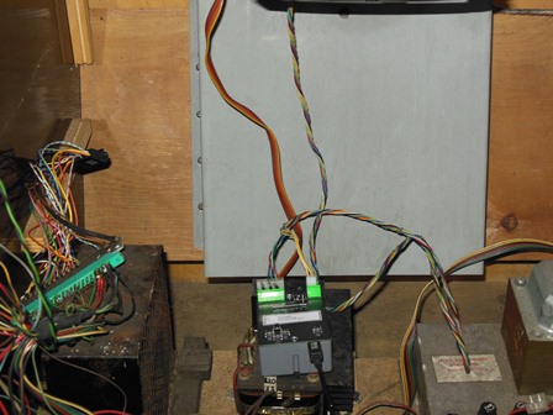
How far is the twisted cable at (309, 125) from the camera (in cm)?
66.0
